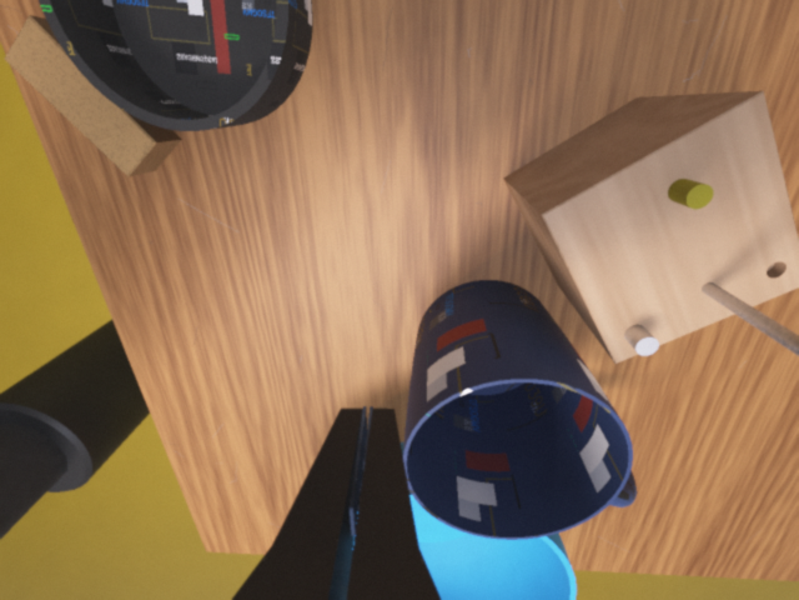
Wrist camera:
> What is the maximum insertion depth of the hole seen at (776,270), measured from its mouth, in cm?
0.5 centimeters.
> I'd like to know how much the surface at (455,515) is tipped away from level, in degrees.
90 deg.
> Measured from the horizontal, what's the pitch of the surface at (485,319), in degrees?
88 deg.
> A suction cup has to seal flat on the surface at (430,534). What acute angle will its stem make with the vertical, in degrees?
0 deg.
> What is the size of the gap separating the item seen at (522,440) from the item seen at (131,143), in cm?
15.8 centimeters.
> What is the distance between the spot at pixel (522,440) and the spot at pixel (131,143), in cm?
24.9 centimeters.
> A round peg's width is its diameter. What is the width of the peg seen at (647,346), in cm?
0.8 centimeters.
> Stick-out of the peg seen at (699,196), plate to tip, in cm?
1.0 centimeters.
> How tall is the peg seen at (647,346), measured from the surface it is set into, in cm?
0.9 centimeters.
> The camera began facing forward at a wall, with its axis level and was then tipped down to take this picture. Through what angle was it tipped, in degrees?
64 deg.
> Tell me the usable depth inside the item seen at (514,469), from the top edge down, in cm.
9.3 centimeters.
